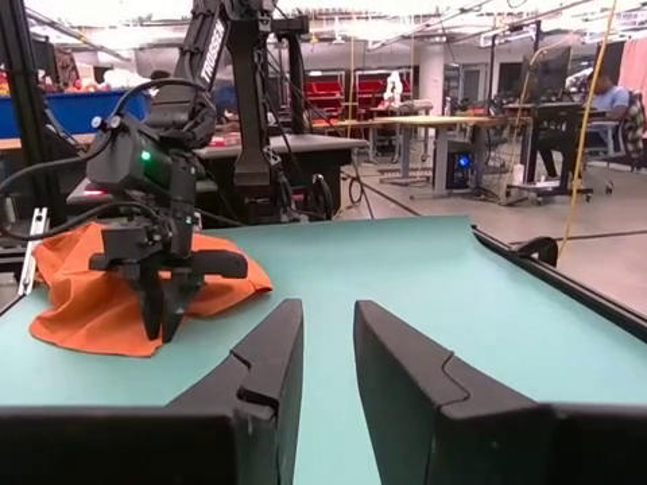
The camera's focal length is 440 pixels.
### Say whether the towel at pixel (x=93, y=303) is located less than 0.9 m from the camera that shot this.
yes

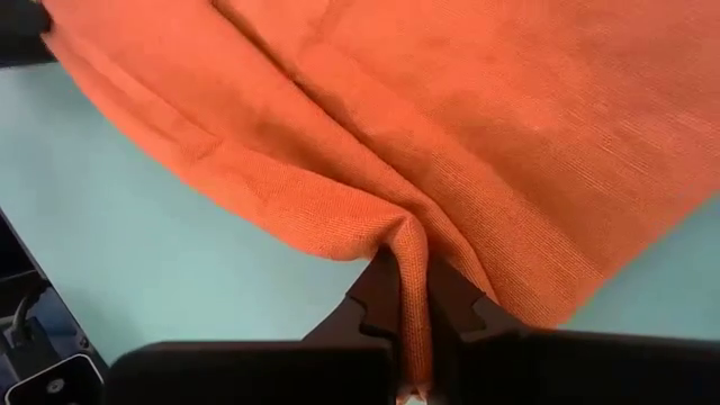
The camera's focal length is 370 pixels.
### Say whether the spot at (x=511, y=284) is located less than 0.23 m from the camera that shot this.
yes

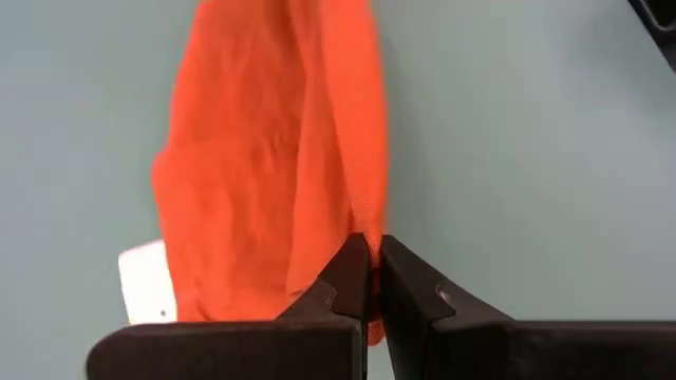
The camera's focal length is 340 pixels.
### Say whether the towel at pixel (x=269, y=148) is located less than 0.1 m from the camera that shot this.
no

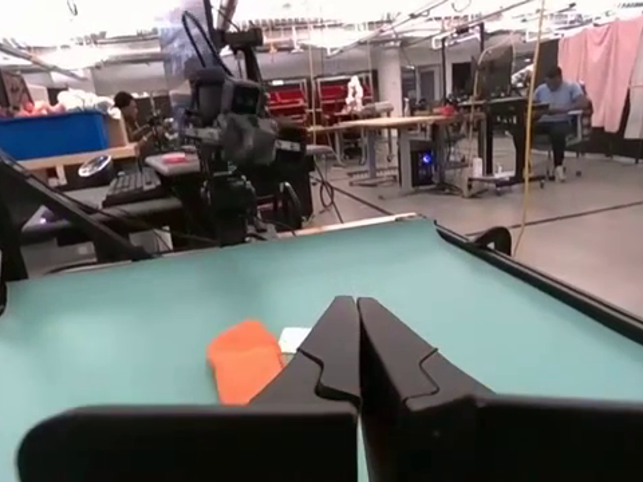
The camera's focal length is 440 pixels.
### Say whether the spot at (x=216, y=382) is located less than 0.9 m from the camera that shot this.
yes

